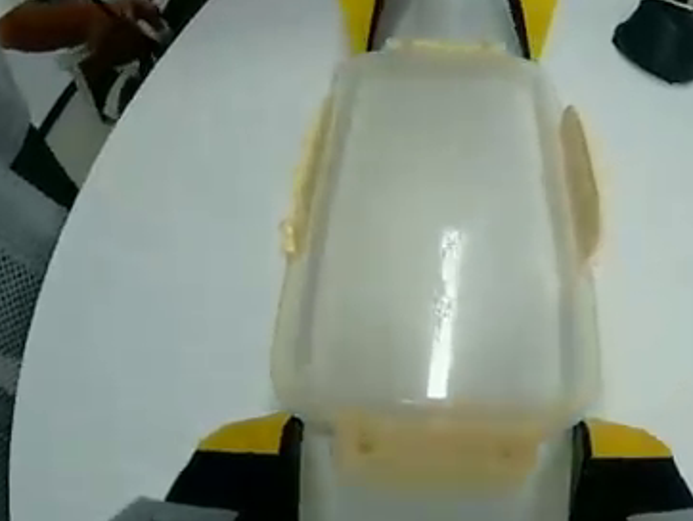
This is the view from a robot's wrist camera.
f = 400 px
Question: Now find how far the container at (435, 255) is from the surface at (314, 217).
(a) 5 centimetres
(b) 3 centimetres
Answer: a

Question: Is the surface at (161, 246) in front of the container at (435, 255), as seen from the camera?
(a) No
(b) Yes
Answer: a

Question: From where the camera is, is the surface at (535, 447) the more distant one compared to the surface at (314, 217)?
(a) Yes
(b) No
Answer: b

Question: 20 centimetres: is the surface at (546, 458) farther than that from the camera?
(a) Yes
(b) No
Answer: b

Question: The surface at (401, 508) further away than the surface at (577, 207)?
(a) No
(b) Yes
Answer: a

Question: Tell me how far it is between the surface at (546, 458) and the surface at (161, 246).
(a) 18 centimetres
(b) 32 centimetres
Answer: a

Question: distance from camera to the surface at (311, 374)?
(a) 4 centimetres
(b) 9 centimetres
(c) 14 centimetres
(d) 6 centimetres
Answer: c

